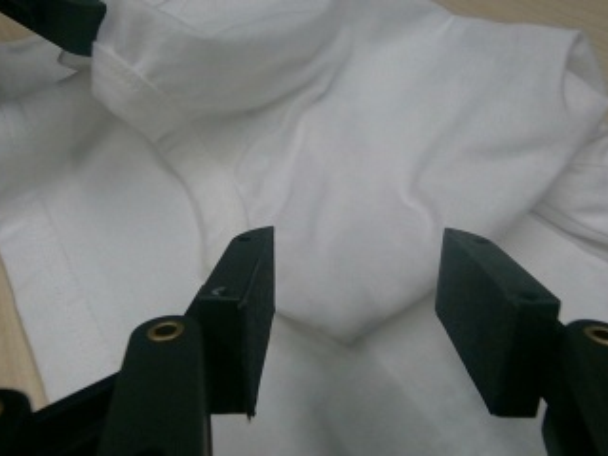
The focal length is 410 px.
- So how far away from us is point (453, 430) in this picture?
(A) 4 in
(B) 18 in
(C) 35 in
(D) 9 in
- A
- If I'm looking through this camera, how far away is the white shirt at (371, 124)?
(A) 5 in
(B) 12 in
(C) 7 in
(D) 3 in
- C
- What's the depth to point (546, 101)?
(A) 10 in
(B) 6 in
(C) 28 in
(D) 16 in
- B
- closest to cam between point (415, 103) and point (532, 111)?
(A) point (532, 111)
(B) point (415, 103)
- A
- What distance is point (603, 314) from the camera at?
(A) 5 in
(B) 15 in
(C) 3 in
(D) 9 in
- A
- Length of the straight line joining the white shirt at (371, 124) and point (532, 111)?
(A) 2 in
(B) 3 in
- B
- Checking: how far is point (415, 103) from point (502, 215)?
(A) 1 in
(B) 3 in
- B
